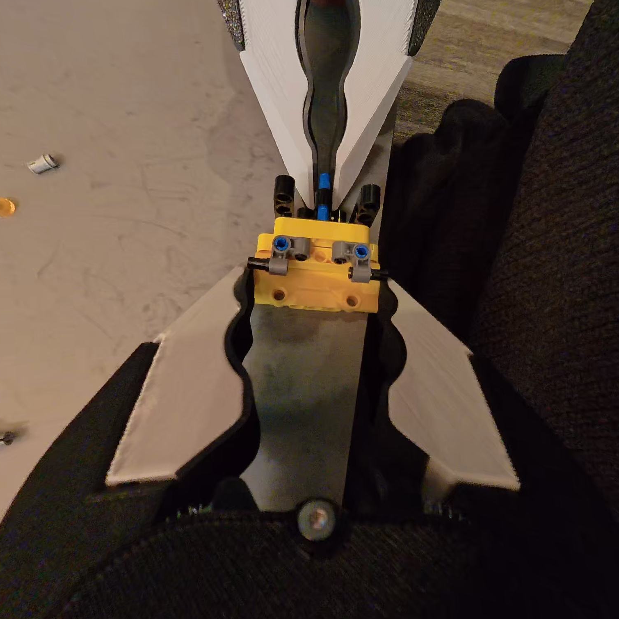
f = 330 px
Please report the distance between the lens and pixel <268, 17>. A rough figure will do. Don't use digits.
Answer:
Eleven centimetres.
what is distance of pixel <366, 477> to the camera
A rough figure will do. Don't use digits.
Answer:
Fourteen centimetres.
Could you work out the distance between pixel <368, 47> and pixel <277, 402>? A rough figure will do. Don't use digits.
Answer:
Fourteen centimetres.
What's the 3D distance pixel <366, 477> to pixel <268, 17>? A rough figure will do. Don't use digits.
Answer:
Eighteen centimetres.
